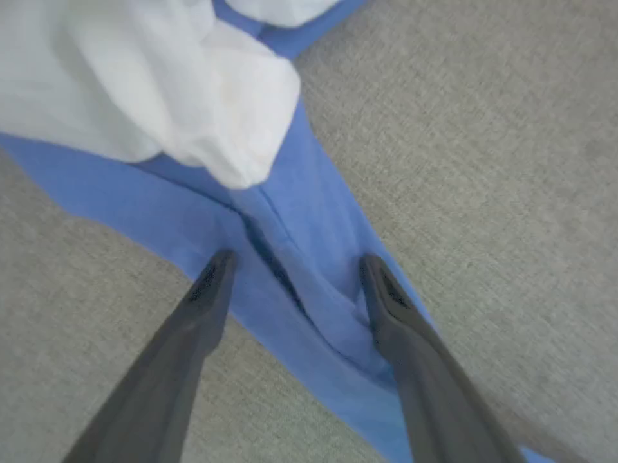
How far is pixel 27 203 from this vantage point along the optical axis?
0.083 m

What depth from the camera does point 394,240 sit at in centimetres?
9.7

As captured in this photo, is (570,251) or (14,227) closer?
(14,227)

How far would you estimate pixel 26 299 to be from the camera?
83mm

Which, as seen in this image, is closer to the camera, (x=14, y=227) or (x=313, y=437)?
(x=14, y=227)

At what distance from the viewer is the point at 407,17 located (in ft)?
0.308

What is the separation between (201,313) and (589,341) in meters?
0.126

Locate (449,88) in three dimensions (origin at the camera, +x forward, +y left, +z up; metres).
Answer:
(0.097, -0.042, 0.043)

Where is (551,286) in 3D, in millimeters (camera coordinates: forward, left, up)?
(106, -78, -18)

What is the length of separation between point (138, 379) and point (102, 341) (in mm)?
43

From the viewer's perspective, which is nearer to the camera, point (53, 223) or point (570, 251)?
point (53, 223)

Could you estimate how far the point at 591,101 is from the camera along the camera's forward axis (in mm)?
106

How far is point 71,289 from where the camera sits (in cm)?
8.7

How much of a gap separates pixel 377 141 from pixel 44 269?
0.105m

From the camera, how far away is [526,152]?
102 millimetres

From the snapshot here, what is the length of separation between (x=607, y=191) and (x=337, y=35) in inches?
3.99

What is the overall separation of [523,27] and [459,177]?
0.170 feet

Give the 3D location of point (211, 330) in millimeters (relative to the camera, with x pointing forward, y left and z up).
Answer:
(78, 25, -25)

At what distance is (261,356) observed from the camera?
102 mm

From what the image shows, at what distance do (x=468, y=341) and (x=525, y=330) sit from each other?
2.0cm

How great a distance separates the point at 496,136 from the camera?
0.101 m
